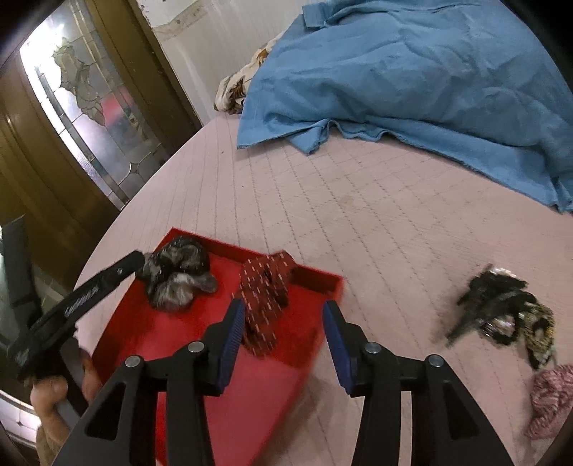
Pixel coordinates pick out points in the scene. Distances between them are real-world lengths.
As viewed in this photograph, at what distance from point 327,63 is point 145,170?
0.858 meters

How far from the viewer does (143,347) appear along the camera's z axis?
0.695 ft

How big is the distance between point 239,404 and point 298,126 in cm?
45.9

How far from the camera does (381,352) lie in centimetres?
7.2

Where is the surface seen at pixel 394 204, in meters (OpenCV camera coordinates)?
(0.140, -0.054, 0.248)

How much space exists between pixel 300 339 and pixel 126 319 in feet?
0.749

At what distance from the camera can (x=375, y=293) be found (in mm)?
194

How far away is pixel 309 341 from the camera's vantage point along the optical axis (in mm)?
183

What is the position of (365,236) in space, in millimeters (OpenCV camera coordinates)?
(93, -12, 234)

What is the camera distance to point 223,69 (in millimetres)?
715

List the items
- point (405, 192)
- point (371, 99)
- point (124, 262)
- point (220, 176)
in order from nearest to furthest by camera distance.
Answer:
point (124, 262) → point (405, 192) → point (371, 99) → point (220, 176)

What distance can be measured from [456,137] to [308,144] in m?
0.270

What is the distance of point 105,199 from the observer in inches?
26.64

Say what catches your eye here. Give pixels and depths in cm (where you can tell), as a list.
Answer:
- grey-black scrunchie (177, 275): 22.1 cm
- red tray (229, 401): 16.2 cm
- pink knitted scrunchie (552, 398)
- red dotted scrunchie (266, 298): 15.3 cm
- blue cloth (412, 71)

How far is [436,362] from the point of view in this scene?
0.061 m

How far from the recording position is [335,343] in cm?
9.0

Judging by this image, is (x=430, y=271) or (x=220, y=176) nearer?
(x=430, y=271)

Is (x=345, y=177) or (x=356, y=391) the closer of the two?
(x=356, y=391)
